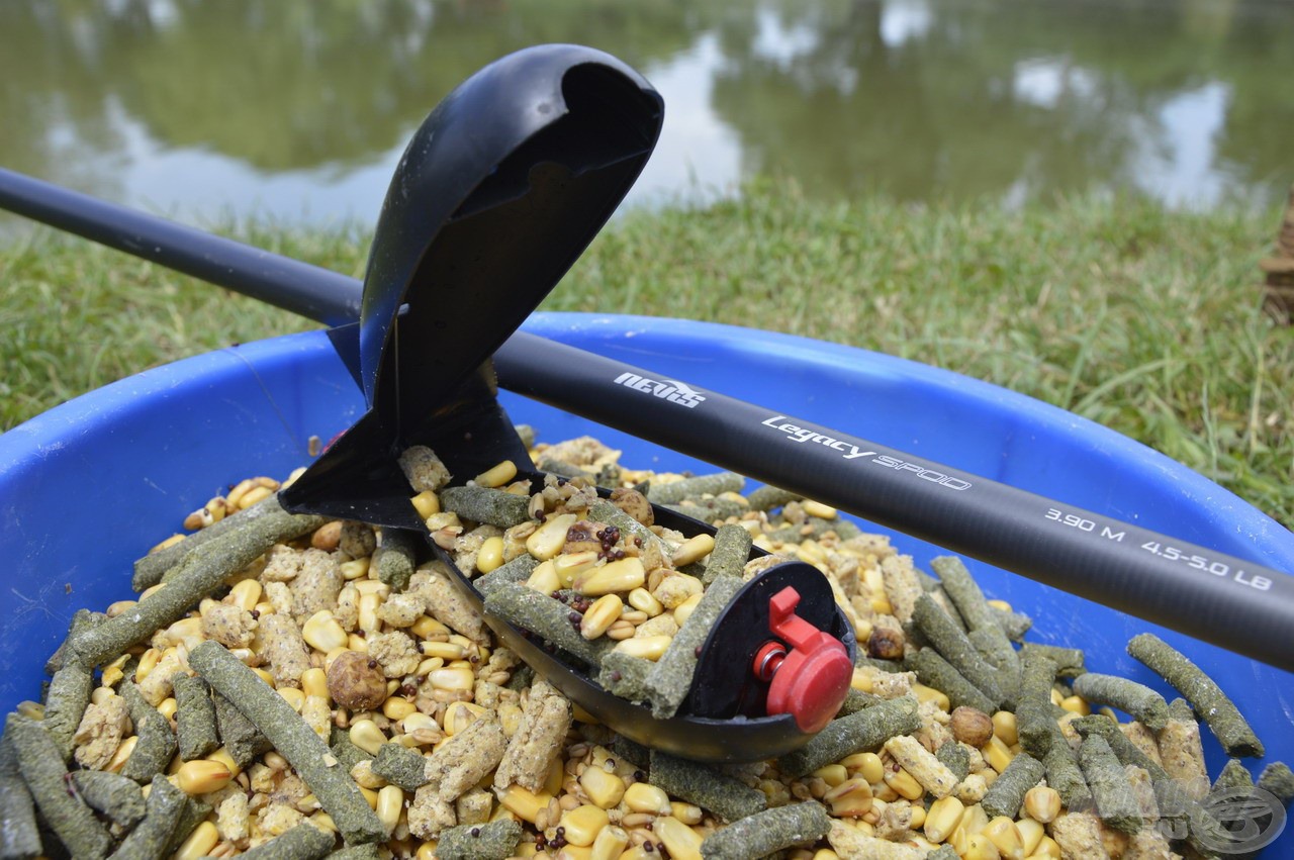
The object referred to as the red plastic cap at (807,667) is roughly 2.3 centimetres long.
Taking the beige groundbait chunk at (535,739) and the green pellet at (193,582) at their real sizes, the bigger is the green pellet.
A grasp on the beige groundbait chunk at (535,739) requires a jaw opening of about 0.8 centimetres.
The beige groundbait chunk at (535,739) and the red plastic cap at (807,667) are 5.3 centimetres apart.
Along the camera's viewing axis, the red plastic cap at (807,667) is 23.2 centimetres out.
The true width of the green pellet at (193,582) is 0.8 centimetres.
